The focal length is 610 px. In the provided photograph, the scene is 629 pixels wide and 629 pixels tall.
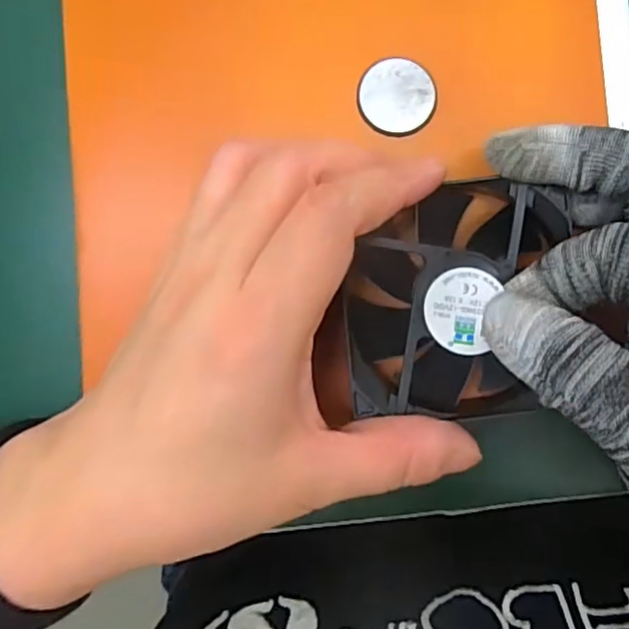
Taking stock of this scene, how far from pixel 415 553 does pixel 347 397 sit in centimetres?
7.9

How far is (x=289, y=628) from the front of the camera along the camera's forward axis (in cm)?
21.9

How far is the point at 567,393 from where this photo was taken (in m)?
0.158

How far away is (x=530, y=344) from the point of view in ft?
0.546

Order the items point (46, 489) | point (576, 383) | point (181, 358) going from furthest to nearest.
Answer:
point (46, 489) → point (181, 358) → point (576, 383)

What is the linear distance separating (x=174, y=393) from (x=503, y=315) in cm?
9.4

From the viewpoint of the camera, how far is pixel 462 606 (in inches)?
8.51

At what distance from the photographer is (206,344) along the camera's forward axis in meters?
0.174

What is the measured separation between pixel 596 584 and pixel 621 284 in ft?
0.377

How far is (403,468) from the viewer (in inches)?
7.69

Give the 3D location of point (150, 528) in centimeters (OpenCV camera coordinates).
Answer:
(-4.2, 5.6, 18.7)

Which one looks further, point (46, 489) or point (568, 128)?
point (46, 489)

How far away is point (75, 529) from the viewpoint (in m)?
0.193

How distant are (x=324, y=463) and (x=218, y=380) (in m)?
0.042

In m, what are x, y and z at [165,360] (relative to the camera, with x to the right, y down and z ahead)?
(-0.039, 0.011, 0.181)

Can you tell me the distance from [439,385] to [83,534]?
117 millimetres

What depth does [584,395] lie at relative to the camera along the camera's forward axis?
0.155m

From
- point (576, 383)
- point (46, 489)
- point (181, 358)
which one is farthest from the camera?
point (46, 489)

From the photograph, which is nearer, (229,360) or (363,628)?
(229,360)

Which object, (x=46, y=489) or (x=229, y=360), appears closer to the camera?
(x=229, y=360)

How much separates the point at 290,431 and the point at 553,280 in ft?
0.289

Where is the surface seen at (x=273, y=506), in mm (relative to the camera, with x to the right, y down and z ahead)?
(-10, 53, 192)

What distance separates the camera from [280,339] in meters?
0.169
